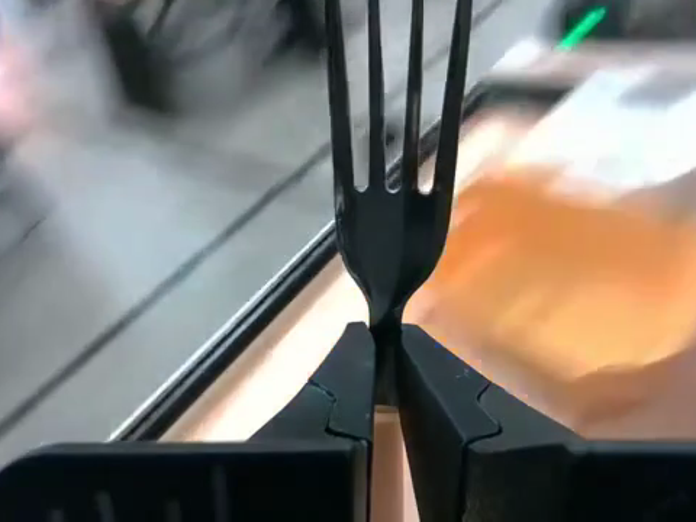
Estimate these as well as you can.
- nearer the camera, the fork near (392, 239) or point (303, 377): The fork near (392, 239).
- viewer distance to point (238, 200): 2.3 meters.
- camera range to point (257, 32): 3.6 meters.
- point (383, 224) observed depth: 0.1 meters.
- point (312, 221) z-depth: 2.0 meters.
- point (226, 131) distance to camera: 2.9 meters.
